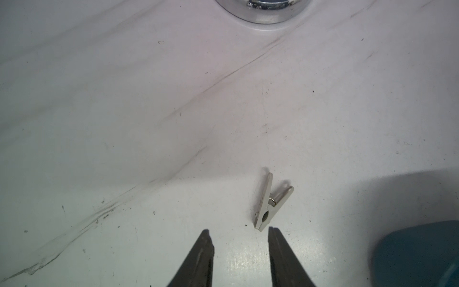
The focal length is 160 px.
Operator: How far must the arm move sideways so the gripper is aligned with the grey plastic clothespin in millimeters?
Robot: Right: 38 mm
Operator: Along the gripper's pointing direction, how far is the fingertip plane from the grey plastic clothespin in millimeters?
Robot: Approximately 64 mm
